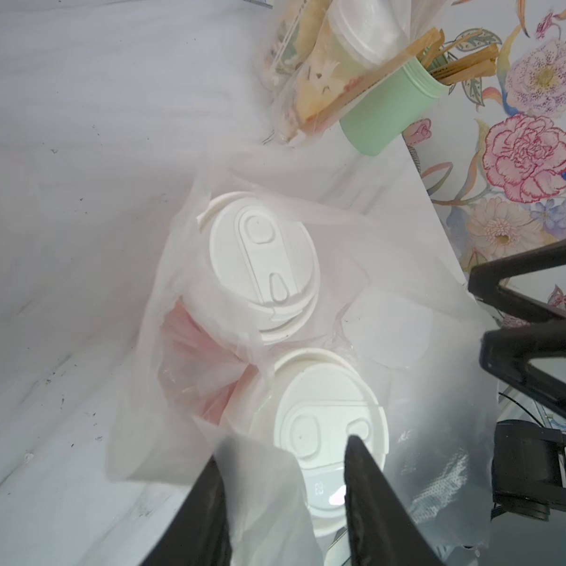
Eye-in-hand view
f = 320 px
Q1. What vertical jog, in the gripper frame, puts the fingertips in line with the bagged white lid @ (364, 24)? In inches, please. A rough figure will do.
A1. up: 6 in

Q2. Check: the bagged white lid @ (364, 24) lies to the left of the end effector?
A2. no

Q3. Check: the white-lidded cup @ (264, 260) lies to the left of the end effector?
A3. yes

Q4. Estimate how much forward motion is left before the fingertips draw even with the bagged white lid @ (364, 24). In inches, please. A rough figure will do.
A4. 13 in

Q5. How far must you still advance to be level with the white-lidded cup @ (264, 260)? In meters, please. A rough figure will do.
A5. 0.10 m

